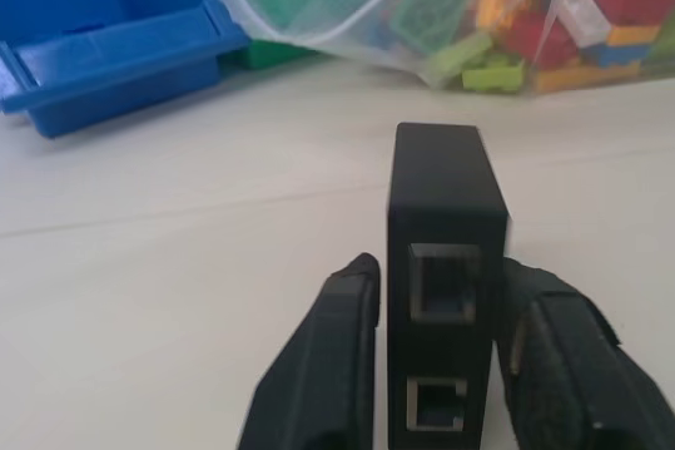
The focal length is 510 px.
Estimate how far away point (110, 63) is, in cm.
25.3
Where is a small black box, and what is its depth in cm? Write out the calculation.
Position in the image: (446, 199)
Edges: (387, 288), (497, 288)
Span in the image = 497 - 387 = 110 px
Real span: about 1.9 cm
Depth = focal length * real span / span in the image = 510 * 1.9 / 110 = 8.8 cm
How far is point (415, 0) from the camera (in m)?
0.234
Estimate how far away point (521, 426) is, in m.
0.077
